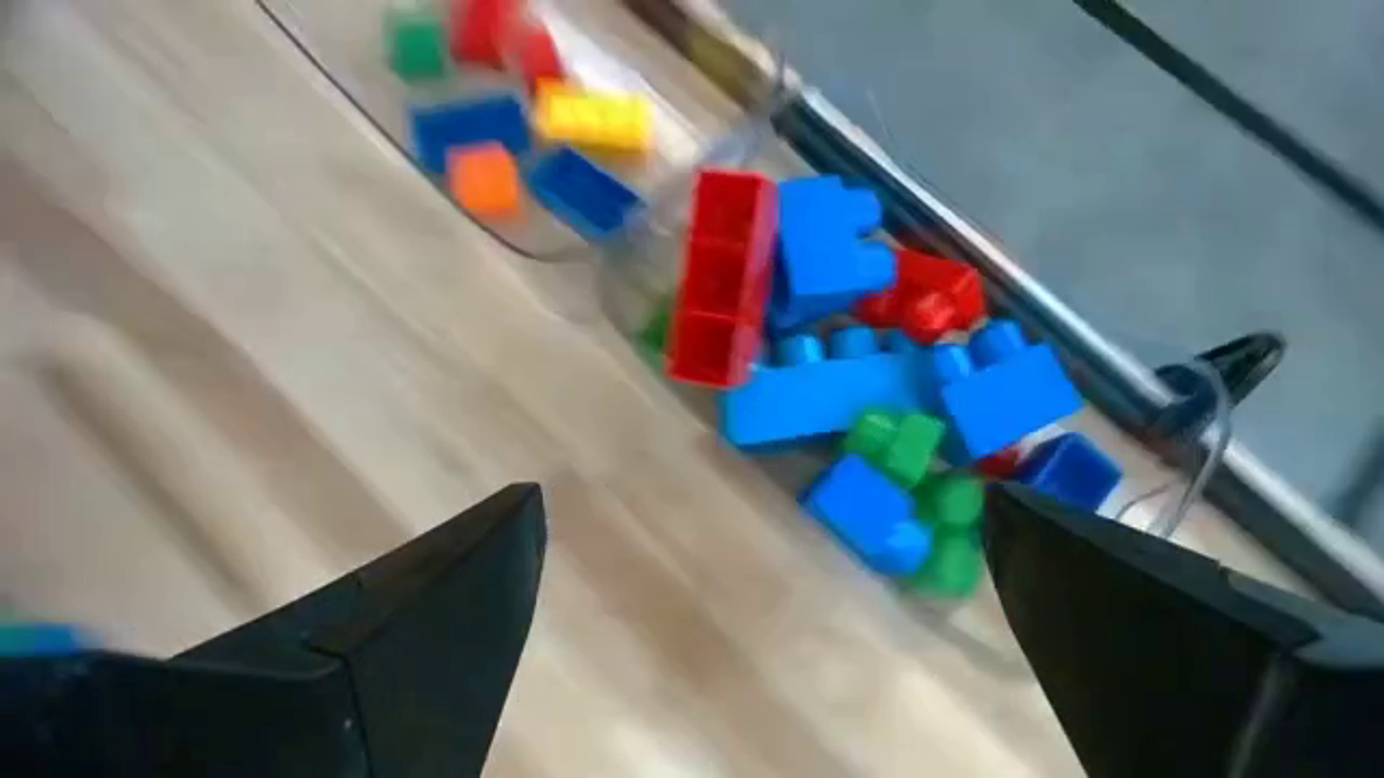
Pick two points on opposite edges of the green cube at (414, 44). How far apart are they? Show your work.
Actual span ≈ 3.4 cm
Edge pixels: (388, 44), (446, 44)
Span in the image = 446 − 388 = 58 px
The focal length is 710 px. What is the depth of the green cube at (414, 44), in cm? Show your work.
Distance = focal length × actual span ÷ span in the image = 710 × 3.4 ÷ 58 = 41.6 cm
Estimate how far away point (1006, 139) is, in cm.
151.9
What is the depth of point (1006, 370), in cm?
34.5
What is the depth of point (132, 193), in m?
0.408
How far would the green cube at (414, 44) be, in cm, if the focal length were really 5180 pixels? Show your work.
Distance = focal length × actual span ÷ span in the image = 5180 × 3.4 ÷ 58 = 303.7 cm
